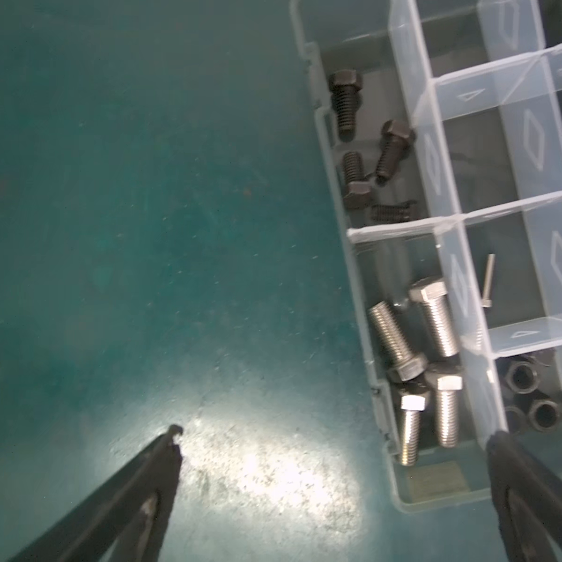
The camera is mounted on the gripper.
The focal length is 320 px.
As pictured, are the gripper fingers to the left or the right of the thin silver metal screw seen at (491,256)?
left
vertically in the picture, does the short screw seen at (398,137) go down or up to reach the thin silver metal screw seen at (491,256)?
down
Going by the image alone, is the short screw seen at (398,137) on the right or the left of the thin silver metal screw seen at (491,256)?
left
